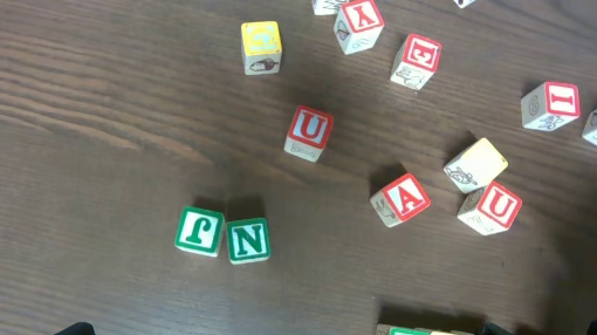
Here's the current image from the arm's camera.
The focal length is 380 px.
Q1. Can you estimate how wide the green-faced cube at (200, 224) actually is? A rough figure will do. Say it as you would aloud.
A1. Thirty millimetres

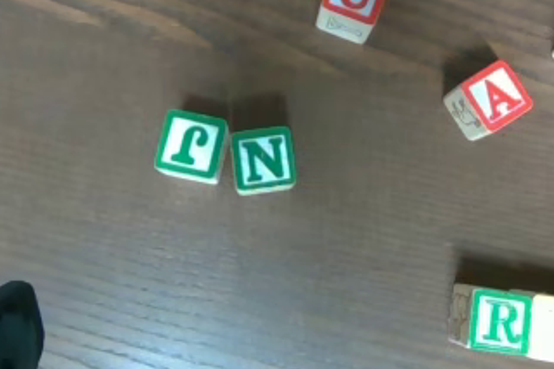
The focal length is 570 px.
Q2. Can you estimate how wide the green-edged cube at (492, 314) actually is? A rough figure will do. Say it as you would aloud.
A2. Thirty-nine millimetres

